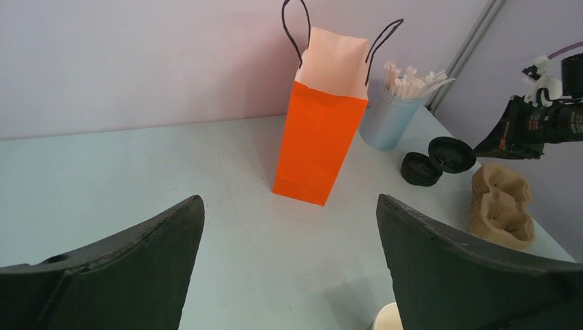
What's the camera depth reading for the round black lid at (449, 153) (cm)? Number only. 60.1
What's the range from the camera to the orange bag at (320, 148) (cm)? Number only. 49.4
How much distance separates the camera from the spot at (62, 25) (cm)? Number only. 47.8
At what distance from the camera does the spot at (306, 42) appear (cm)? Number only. 65.7
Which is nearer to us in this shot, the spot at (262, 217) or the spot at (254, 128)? spot at (262, 217)
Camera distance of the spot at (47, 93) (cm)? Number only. 54.5
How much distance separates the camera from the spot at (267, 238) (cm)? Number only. 53.9
